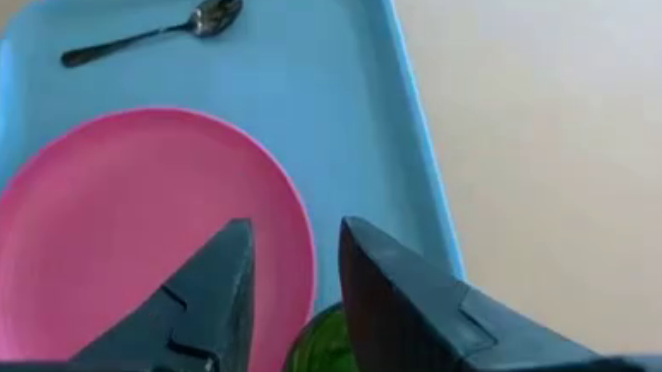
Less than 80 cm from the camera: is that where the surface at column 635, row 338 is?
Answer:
yes
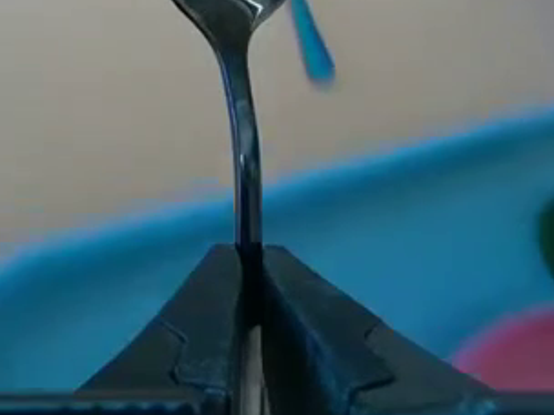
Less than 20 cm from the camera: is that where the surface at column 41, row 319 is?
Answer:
no
